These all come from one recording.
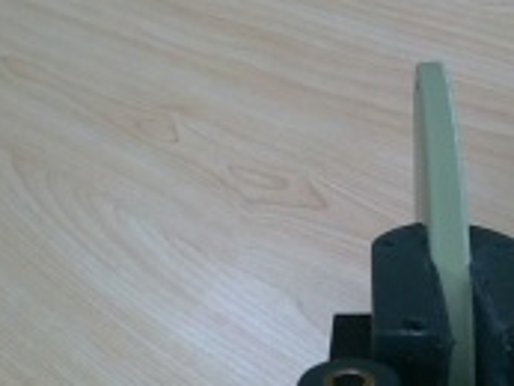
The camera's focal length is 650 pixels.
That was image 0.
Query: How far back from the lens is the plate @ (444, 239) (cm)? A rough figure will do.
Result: 9
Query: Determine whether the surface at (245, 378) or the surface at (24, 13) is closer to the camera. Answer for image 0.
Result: surface at (245, 378)
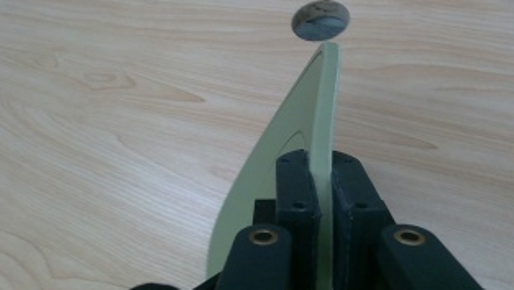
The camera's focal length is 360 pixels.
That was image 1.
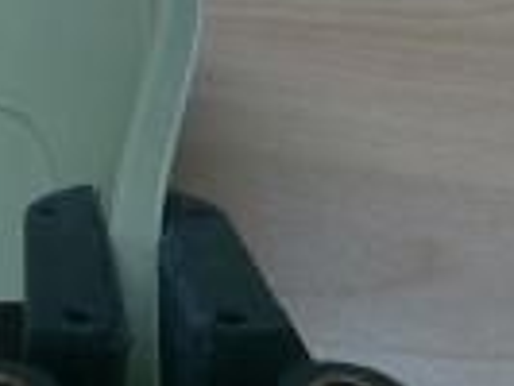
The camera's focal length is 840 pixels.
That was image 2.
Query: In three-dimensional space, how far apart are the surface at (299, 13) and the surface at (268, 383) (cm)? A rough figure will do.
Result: 12
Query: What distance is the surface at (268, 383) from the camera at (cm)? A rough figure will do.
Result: 8
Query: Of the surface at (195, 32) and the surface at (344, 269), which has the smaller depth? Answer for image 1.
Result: surface at (344, 269)
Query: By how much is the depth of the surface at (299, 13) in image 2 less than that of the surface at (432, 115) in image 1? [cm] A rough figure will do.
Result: 5
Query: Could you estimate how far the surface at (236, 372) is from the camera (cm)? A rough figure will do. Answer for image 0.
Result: 28
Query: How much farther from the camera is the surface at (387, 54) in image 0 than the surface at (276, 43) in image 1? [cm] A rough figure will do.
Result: 6
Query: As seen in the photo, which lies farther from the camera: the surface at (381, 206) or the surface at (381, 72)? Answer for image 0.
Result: surface at (381, 72)
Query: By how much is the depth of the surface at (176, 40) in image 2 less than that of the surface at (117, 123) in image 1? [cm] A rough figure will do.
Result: 19
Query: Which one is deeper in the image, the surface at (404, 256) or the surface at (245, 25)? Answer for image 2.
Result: surface at (245, 25)
